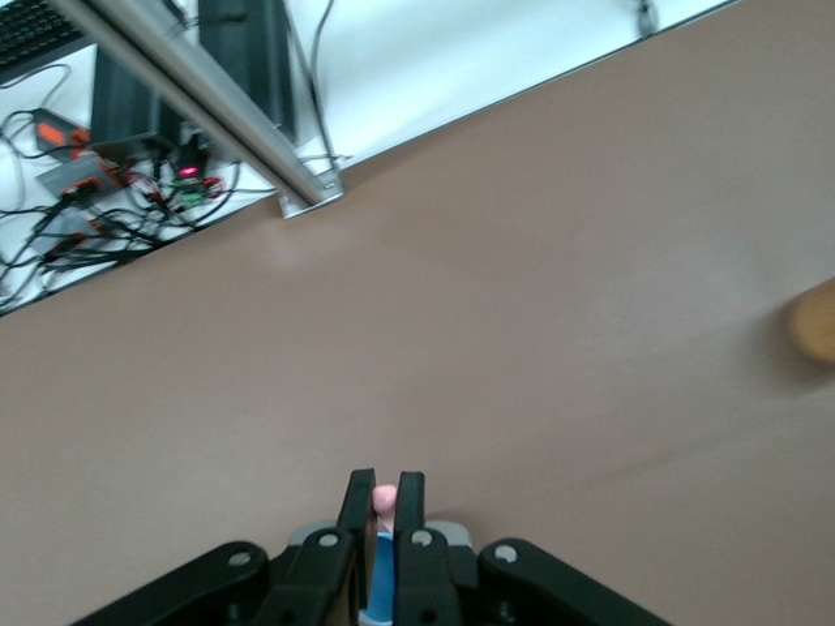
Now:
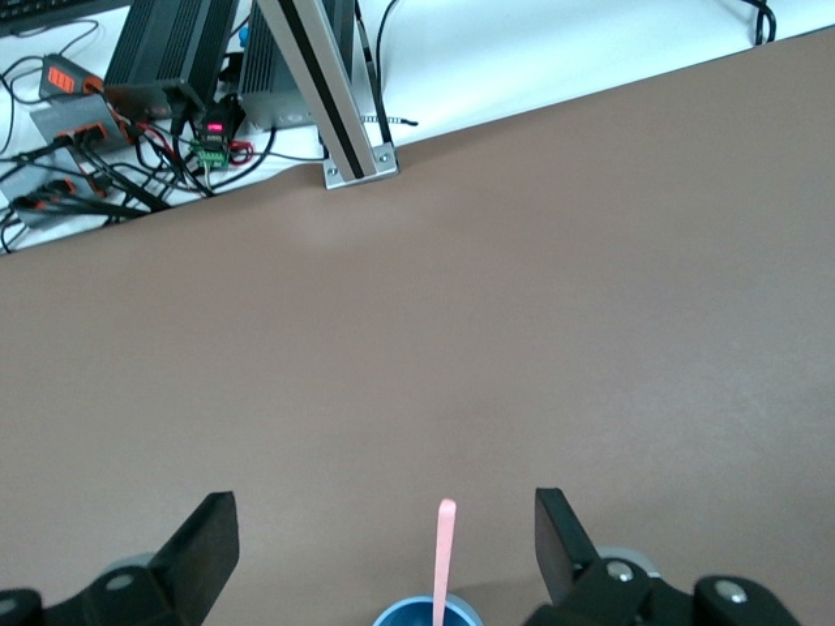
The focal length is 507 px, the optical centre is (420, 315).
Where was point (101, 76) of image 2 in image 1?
[84, 126]
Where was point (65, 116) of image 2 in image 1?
[66, 175]
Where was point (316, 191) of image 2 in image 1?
[276, 221]
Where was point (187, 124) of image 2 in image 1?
[165, 163]
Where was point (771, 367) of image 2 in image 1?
[639, 335]
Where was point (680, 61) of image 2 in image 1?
[576, 60]
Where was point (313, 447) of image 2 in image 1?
[306, 428]
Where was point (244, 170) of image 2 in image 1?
[219, 202]
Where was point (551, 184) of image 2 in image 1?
[468, 193]
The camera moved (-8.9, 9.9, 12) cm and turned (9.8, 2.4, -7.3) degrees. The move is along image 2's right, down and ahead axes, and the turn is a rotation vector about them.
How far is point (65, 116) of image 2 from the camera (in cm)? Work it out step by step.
Same point in image 1: (66, 175)
Lens distortion: small
Without the rotation = (66, 175) rotated by (-9.8, -2.4, 7.3) degrees = (64, 218)
Shift in y = 218 - 116 = 102 px
Pixels from centre = 218 - 315 = -97 px
Depth = (focal length × move down - pixels from centre × move ahead) / shift = (507 × 9.9 - (-97) × 12) / 102 = (5019.3 - (-1164)) / 102 = 6183.3 / 102 = 60.6 cm
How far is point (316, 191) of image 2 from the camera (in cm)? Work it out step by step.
Same point in image 1: (276, 221)
Lens distortion: small
Without the rotation = (276, 221) rotated by (-9.8, -2.4, 7.3) degrees = (263, 289)
Shift in y = 289 - 191 = 98 px
Pixels from centre = 289 - 315 = -26 px
Depth = (focal length × move down - pixels from centre × move ahead) / shift = (507 × 9.9 - (-26) × 12) / 98 = (5019.3 - (-312)) / 98 = 5331.3 / 98 = 54.4 cm
